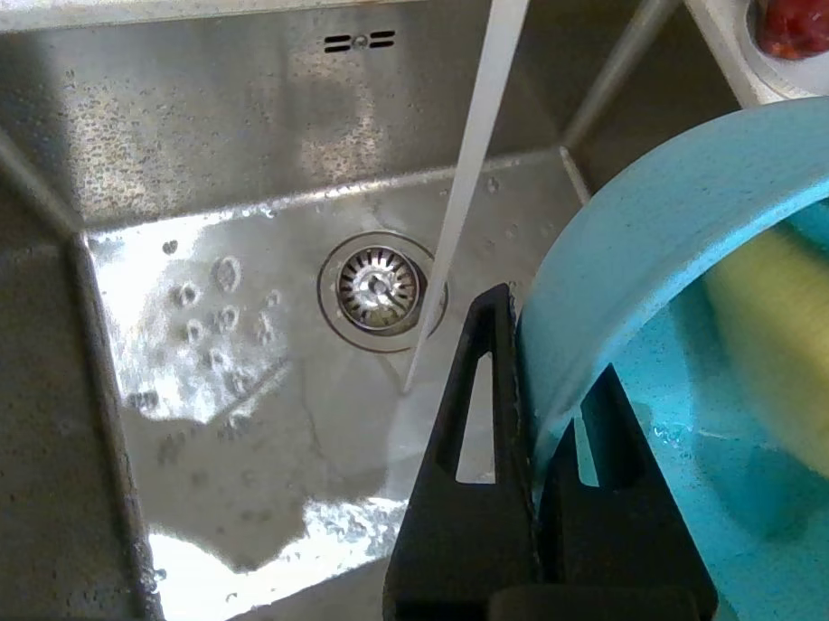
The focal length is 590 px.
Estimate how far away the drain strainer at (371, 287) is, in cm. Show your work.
Physical size ≈ 10.9 cm
Endpoints: (359, 346), (383, 232)
Size in pixels = √((383 - 359)² + (346 - 232)²) = 116 px
Distance = focal length · physical size / size in pixels = 590 · 10.9 / 116 = 55.4 cm
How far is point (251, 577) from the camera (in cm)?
43.6
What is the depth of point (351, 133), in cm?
47.6
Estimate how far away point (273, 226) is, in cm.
51.9
